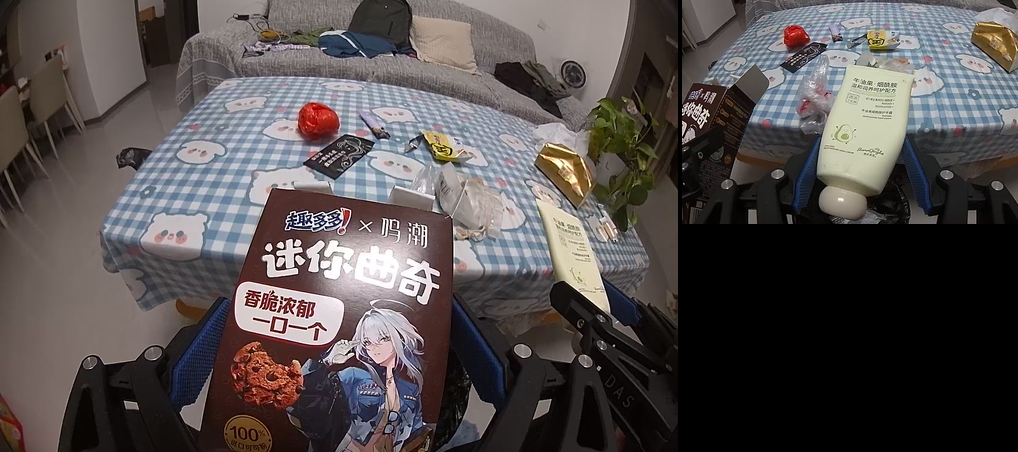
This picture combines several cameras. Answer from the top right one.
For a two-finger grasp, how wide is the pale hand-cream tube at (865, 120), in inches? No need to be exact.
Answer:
2 in
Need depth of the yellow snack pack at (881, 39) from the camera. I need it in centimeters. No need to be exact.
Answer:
44 cm
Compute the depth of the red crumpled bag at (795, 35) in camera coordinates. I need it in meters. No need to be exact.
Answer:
0.42 m
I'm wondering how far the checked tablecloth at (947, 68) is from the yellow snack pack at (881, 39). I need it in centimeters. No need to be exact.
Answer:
18 cm
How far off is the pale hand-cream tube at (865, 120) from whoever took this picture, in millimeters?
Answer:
122 mm
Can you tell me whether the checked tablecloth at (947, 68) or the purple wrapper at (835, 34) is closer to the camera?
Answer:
the checked tablecloth
